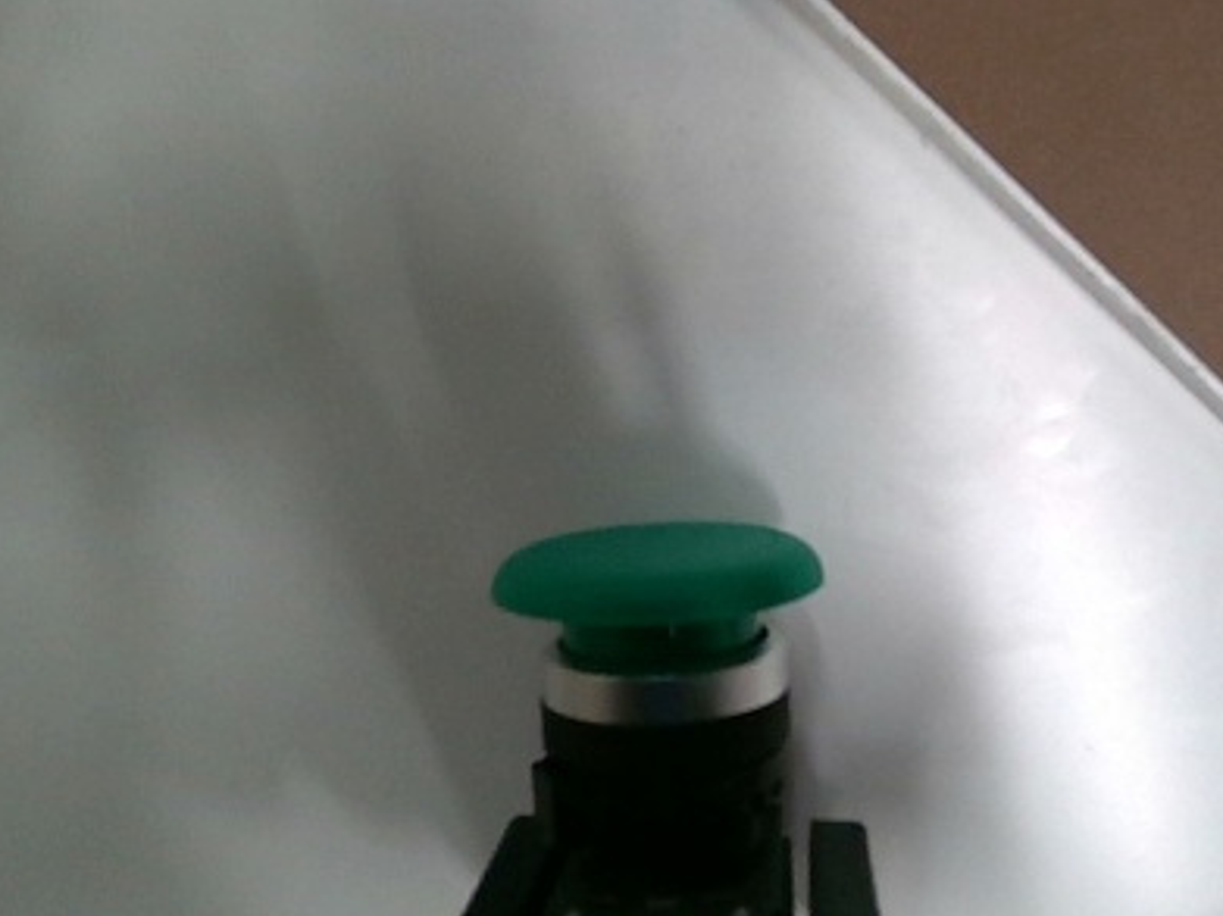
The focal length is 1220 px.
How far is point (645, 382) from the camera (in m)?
0.170
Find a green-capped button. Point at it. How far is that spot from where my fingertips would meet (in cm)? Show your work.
Where the fingertips would meet: pixel (697, 895), depth ≈ 16.4 cm
Green-capped button: pixel (639, 598), depth ≈ 14.1 cm
Ahead = object depth - fingertip depth = 14.1 - 16.4 = -2.3 cm
Right of the fingertips ≈ -0.5 cm
Down from the fingertips ≈ -4.3 cm
Distance = √(ahead² + right² + down²) = √((-2.3)² + (-0.5)² + (-4.3)²) = 4.9 cm
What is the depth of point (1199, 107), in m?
0.228
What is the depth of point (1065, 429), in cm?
17.2
